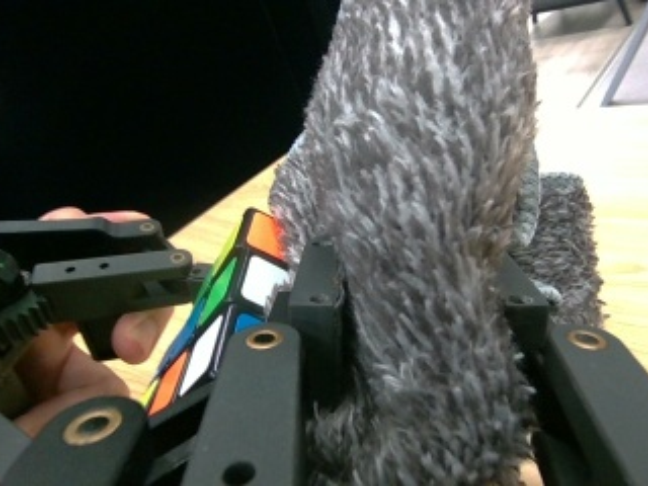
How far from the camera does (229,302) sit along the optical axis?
118 millimetres

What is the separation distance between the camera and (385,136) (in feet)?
0.22

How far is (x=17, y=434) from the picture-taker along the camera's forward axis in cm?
11.4

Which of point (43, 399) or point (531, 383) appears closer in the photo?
point (531, 383)

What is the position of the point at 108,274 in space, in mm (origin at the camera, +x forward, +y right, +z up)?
(153, -71, -10)

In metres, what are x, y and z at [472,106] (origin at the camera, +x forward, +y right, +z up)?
(0.064, 0.022, 0.020)

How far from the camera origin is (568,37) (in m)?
2.63

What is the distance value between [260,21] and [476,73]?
1338 millimetres

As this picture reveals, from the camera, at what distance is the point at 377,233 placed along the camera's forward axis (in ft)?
0.22

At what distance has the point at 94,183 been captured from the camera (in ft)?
3.14

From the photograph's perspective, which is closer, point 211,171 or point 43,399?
point 43,399

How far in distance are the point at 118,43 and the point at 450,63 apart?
3.537 ft

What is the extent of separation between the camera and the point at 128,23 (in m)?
0.97

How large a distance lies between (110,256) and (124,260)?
14mm

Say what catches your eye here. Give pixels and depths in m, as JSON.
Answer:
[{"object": "grey fuzzy cloth", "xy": [422, 203], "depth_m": 0.065}, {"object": "cube", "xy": [229, 292], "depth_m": 0.123}]

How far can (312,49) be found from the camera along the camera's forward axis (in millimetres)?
1385

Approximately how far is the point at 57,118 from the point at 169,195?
10.65 inches

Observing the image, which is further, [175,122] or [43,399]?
[175,122]
